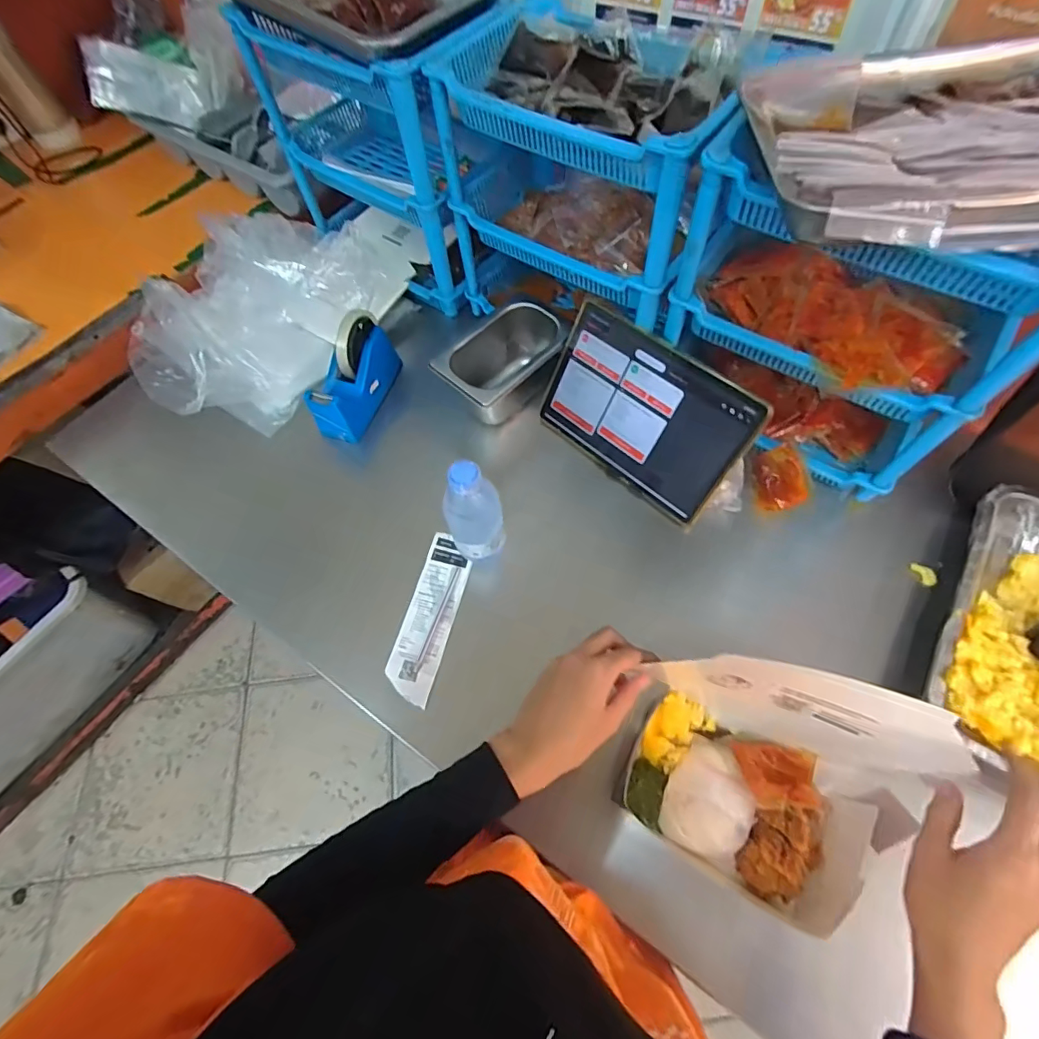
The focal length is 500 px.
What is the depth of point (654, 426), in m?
0.60
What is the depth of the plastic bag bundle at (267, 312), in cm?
73.7
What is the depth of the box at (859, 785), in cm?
42.5
